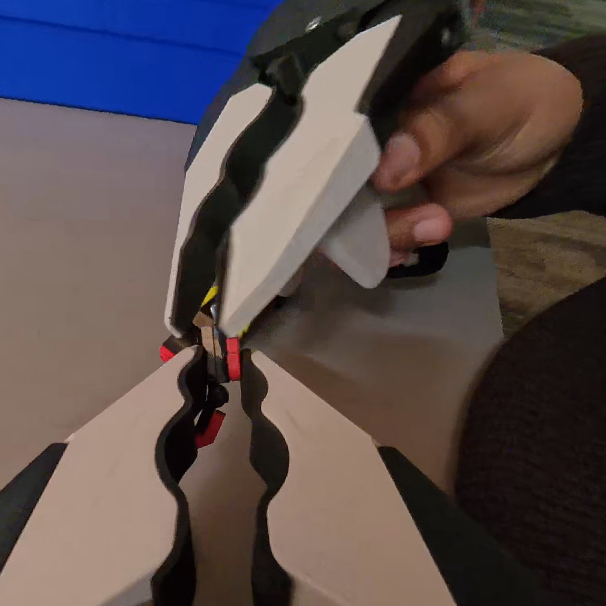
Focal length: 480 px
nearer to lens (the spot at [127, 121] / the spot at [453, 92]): The spot at [453, 92].
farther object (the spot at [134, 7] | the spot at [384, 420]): The spot at [134, 7].
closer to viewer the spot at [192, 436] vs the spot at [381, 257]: The spot at [192, 436].
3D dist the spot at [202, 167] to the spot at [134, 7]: 20cm.
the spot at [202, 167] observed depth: 17cm.
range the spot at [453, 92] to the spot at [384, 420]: 13cm.
